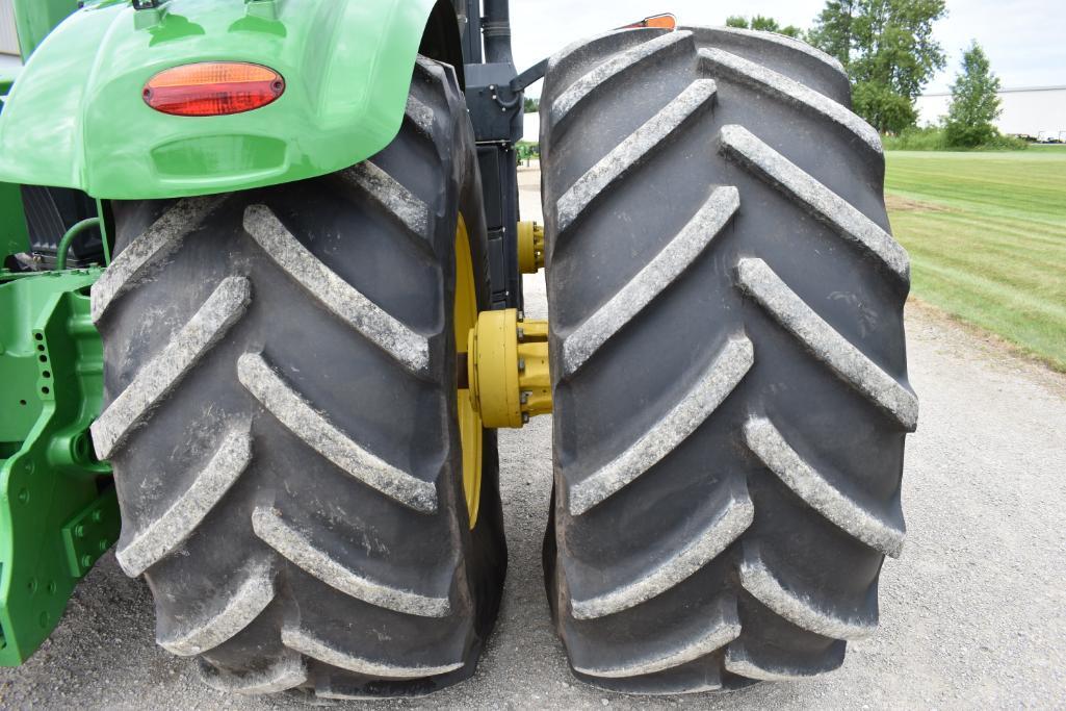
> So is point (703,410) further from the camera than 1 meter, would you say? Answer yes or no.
Yes
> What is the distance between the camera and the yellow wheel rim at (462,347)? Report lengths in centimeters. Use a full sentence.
From where the picture was taken, the yellow wheel rim at (462,347) is about 305.5 centimeters away.
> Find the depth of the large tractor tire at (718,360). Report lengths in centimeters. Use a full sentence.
Along the camera's viewing axis, the large tractor tire at (718,360) is 202.6 centimeters out.
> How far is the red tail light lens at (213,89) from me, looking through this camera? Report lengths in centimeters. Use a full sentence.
The red tail light lens at (213,89) has a depth from the camera of 190.5 centimeters.
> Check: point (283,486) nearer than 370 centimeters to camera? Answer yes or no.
Yes
